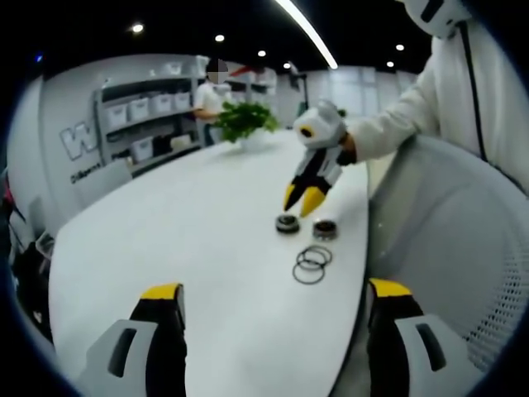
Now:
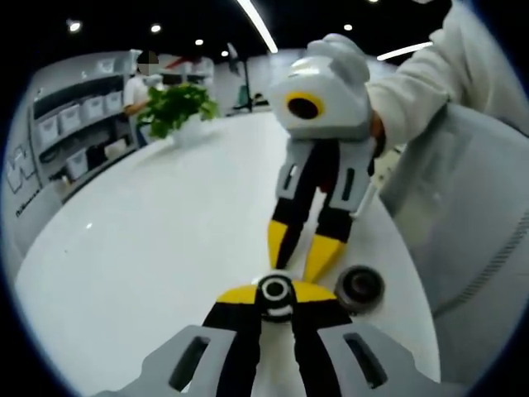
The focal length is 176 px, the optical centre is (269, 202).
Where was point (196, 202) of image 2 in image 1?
[257, 187]
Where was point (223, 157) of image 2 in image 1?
[278, 164]
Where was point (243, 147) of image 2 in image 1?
[293, 159]
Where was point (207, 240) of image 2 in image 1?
[260, 203]
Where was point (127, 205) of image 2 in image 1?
[208, 184]
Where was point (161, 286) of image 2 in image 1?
[232, 218]
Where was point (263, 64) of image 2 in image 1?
[323, 78]
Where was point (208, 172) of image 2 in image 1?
[266, 172]
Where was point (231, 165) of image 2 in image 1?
[282, 170]
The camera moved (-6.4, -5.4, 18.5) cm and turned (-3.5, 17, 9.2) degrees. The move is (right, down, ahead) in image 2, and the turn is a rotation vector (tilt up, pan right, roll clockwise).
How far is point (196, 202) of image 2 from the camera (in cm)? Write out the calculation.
Match in image 1: (257, 187)
Lens distortion: too large to triangulate
Depth by eye ≈ 27.1 cm
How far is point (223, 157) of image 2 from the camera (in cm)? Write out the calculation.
Match in image 1: (278, 164)
Lens distortion: small
Without the rotation = (278, 164) rotated by (3.5, -17, -9.2) degrees = (217, 154)
Disparity in x = 217 − 223 = -6 px, too small to triangulate
Depth by eye ≈ 44.9 cm
